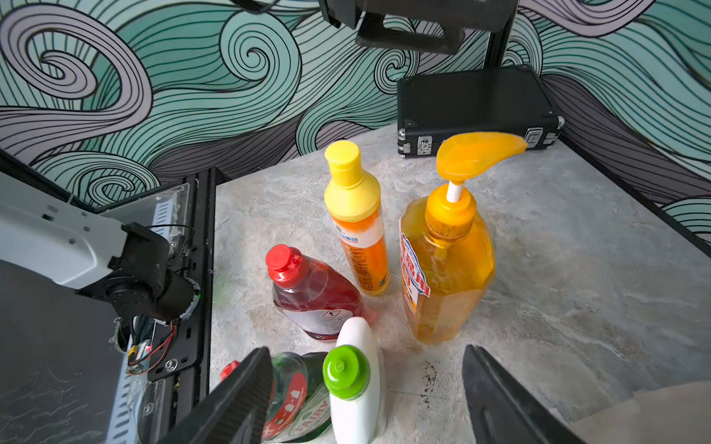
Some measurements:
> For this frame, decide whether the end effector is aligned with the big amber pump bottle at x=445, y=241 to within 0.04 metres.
No.
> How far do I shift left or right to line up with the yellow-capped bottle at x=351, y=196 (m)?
Left by 0.01 metres.
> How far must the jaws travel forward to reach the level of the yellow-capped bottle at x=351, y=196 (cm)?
14 centimetres.
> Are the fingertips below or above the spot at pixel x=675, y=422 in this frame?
Above.
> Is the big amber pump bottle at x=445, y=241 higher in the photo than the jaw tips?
Yes.
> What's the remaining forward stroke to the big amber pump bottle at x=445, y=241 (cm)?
10 centimetres.
